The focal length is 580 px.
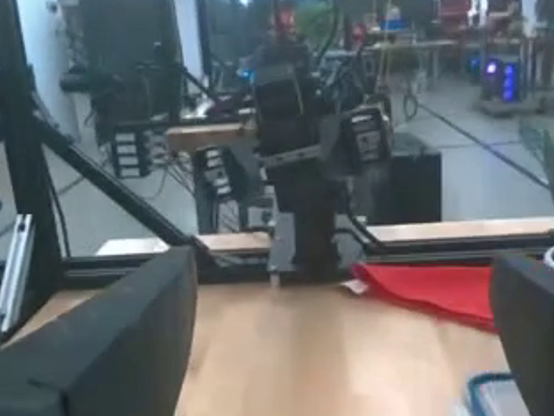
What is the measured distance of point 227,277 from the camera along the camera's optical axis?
76.0 centimetres

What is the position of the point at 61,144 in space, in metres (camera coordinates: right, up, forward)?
(-0.269, 0.080, 0.725)

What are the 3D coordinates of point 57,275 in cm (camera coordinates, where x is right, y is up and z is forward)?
(-29.1, -8.9, 77.6)

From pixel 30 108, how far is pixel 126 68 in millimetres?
1727

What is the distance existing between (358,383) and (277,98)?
277 mm

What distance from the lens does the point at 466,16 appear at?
4444mm

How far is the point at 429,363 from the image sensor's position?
54.1cm

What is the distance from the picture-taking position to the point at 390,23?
176.48 inches

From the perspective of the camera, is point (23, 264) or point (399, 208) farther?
point (399, 208)

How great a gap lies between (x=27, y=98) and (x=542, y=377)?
2.390 ft

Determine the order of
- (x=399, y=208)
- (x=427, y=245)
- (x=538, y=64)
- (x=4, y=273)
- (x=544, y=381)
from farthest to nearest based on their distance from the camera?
(x=538, y=64) → (x=399, y=208) → (x=427, y=245) → (x=4, y=273) → (x=544, y=381)

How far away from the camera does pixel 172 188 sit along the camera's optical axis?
225.1 cm

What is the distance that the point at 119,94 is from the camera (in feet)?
7.44

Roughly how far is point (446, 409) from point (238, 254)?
38.6 centimetres

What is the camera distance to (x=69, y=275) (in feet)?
2.58

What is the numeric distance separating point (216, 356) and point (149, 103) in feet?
6.18

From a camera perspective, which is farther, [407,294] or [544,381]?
[407,294]

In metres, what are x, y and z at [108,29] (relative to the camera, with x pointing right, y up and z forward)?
(-0.715, 0.762, 2.453)

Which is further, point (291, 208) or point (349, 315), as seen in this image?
point (291, 208)

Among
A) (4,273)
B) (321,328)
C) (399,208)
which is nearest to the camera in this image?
(321,328)

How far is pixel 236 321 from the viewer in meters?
0.66

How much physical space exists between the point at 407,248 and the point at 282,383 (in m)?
0.31

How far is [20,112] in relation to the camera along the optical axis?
713 mm
